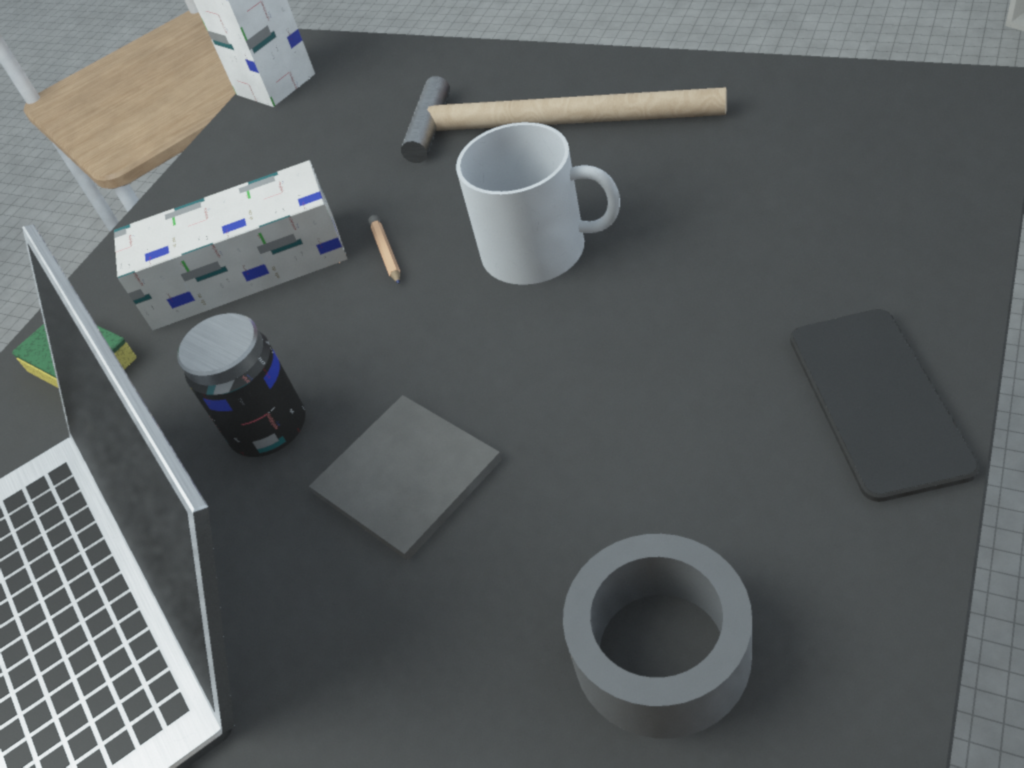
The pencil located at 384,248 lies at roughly 88.1 centimeters from the camera.
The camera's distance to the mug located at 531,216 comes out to 77.6 centimeters.
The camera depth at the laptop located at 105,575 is 69.7 centimeters.
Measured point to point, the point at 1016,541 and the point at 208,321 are 124.7 centimeters apart.
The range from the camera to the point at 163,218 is 87.5 centimeters.
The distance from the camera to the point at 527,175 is 85.3 centimeters.
